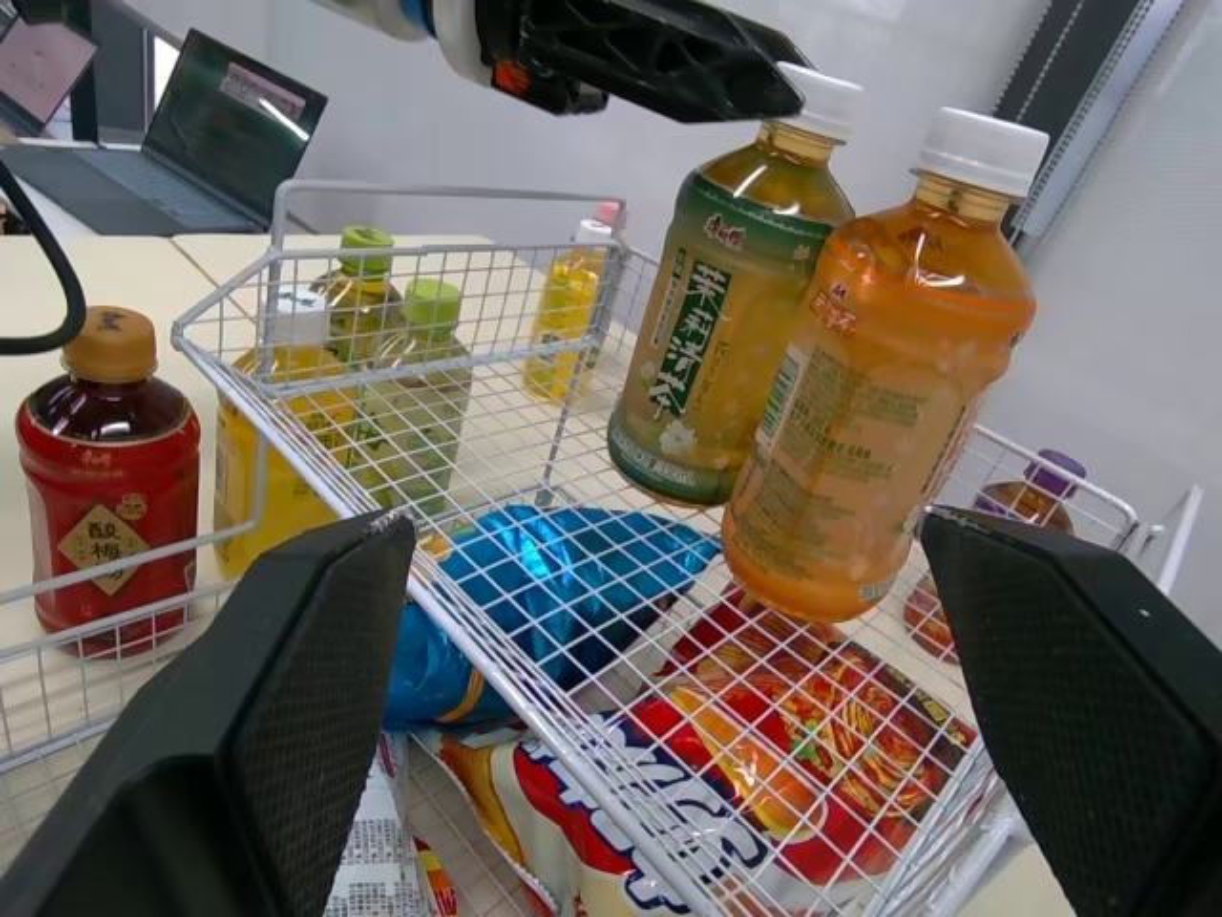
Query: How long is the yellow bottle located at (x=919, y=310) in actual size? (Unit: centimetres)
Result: ~15.7 cm
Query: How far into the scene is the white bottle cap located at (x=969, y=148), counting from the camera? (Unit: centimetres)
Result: ~19.9 cm
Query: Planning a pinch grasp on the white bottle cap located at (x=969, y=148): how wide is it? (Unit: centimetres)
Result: ~1.7 cm
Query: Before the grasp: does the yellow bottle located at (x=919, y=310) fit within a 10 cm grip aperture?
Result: yes
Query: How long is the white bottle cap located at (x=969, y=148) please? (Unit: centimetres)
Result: ~3.0 cm
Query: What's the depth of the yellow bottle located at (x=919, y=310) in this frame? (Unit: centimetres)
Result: ~19.5 cm
